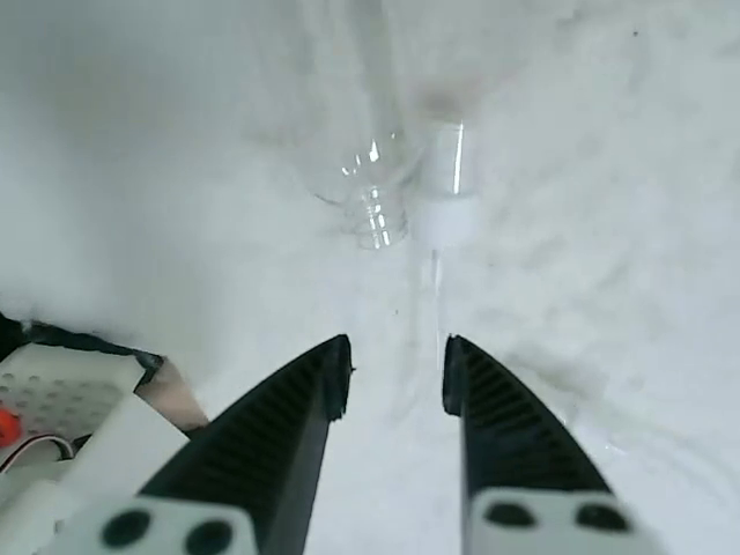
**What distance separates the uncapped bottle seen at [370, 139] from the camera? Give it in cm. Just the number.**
18

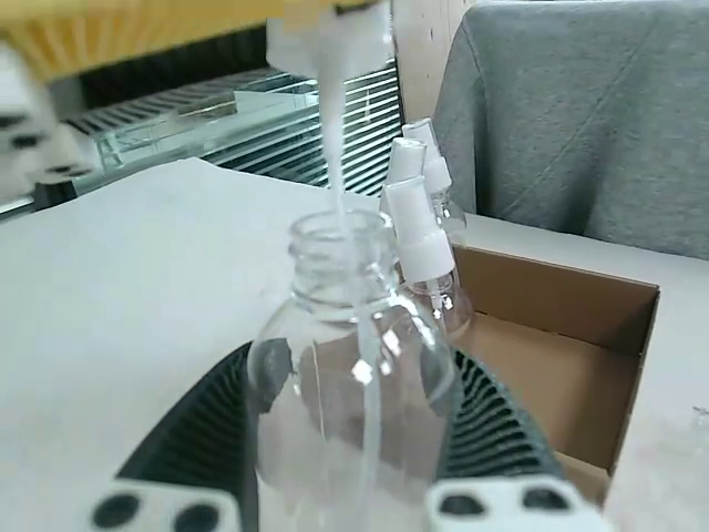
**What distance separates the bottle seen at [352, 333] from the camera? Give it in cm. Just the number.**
10

